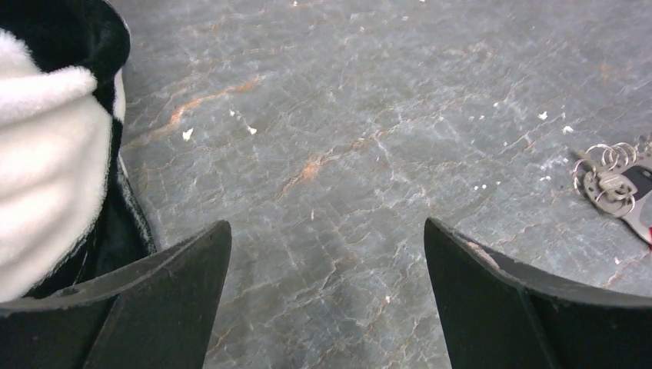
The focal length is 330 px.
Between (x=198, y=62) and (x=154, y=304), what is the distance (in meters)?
0.257

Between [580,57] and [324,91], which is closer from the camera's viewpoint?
[324,91]

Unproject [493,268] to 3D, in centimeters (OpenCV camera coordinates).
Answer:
(4.4, 2.3, 9.0)

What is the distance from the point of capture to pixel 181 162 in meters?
0.233

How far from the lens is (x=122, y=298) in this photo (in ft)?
0.237

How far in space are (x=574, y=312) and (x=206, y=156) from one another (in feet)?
0.749

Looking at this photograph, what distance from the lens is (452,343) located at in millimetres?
117

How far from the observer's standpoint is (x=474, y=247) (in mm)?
110

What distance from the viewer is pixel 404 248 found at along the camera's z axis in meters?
0.220

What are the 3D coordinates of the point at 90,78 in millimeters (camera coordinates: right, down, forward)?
(-120, -53, 163)

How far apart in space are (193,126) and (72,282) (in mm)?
130

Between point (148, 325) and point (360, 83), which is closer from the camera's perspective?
point (148, 325)

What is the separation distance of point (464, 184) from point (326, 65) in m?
0.162

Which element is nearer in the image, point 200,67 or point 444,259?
point 444,259

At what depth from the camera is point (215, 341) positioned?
0.582 ft

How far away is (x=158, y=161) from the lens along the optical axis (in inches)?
9.12

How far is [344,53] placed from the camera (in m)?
0.322
